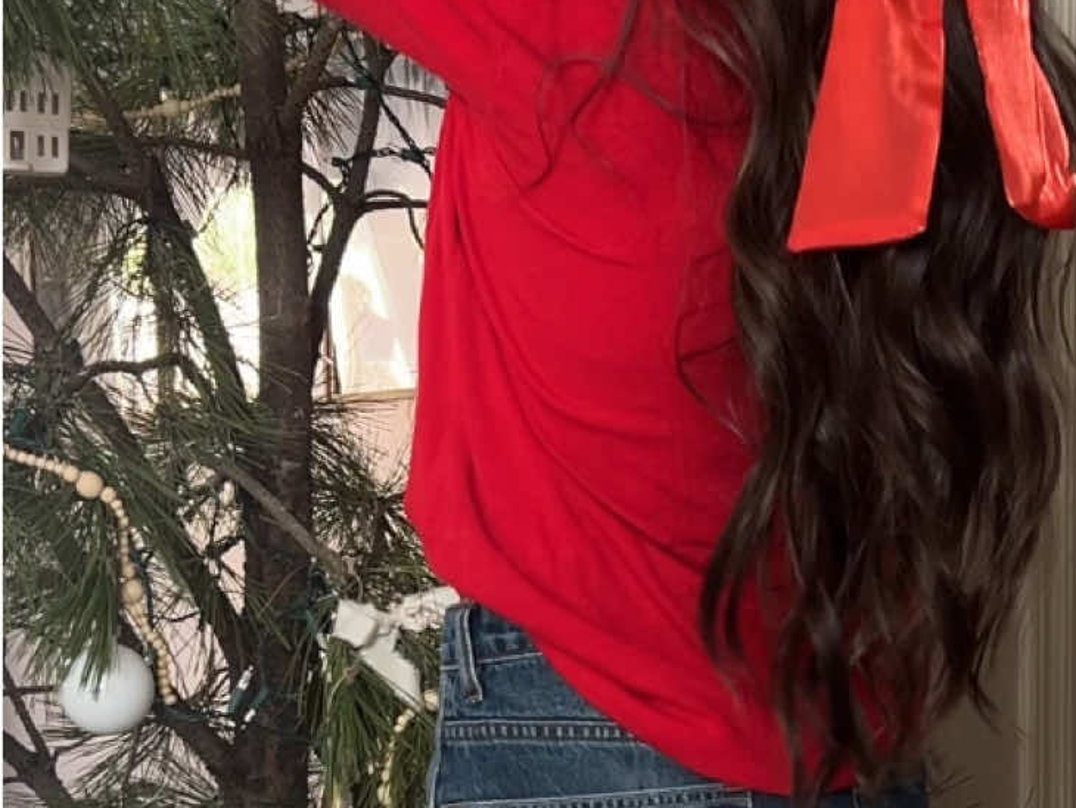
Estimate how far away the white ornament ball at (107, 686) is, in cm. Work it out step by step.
Opposite edges: (57, 692), (155, 692)
Actual size ≈ 5.4 cm
Apparent size = 155 − 57 = 98 px
Focal length ≈ 2370 px
Depth = focal length × actual size / apparent size = 2370 × 5.4 / 98 = 130.6 cm
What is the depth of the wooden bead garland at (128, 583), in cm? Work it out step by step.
Opposite edges: (8, 443), (177, 698)
Actual size ≈ 16.6 cm
Apparent size = √((177 − 8)² + (698 − 443)²) = 306 px
Depth = focal length × actual size / apparent size = 2370 × 16.6 / 306 = 128.6 cm
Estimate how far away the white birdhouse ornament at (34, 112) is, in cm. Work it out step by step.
Opposite edges: (44, 61), (43, 177)
Actual size ≈ 6.2 cm
Apparent size = √((44 − 43)² + (177 − 61)²) = 116 px
Depth = focal length × actual size / apparent size = 2370 × 6.2 / 116 = 126.7 cm
